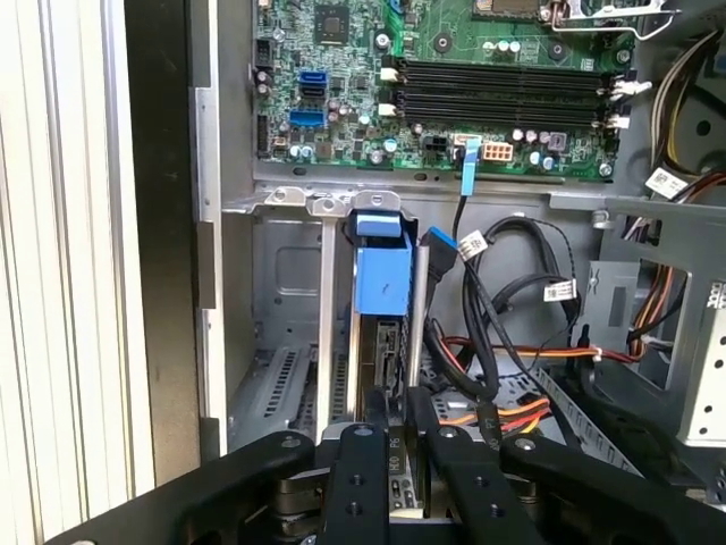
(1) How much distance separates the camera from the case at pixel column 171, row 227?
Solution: 15.6 cm
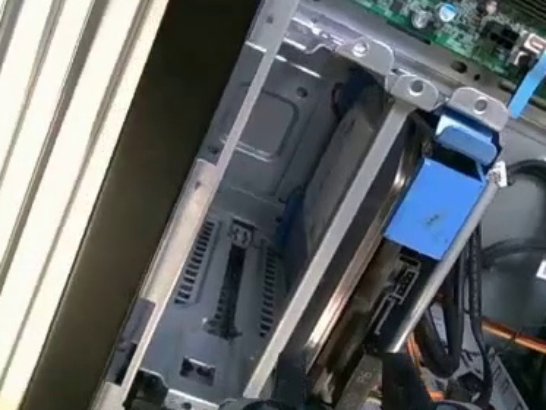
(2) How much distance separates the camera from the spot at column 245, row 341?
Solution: 23.1 cm
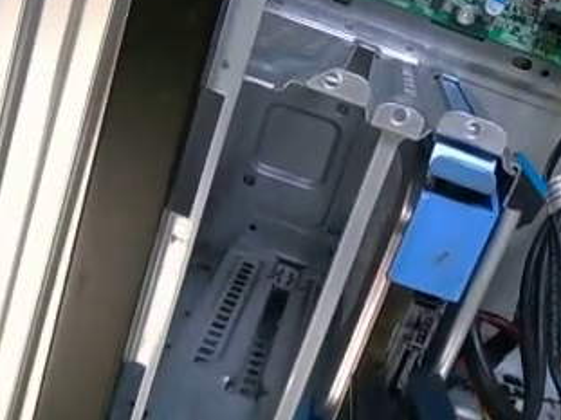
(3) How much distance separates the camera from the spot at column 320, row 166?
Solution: 35.0 cm
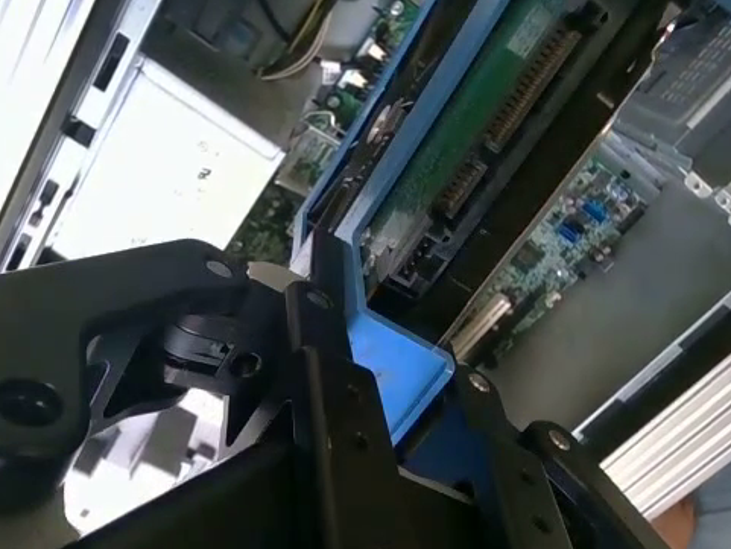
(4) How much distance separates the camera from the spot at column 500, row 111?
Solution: 13.3 cm
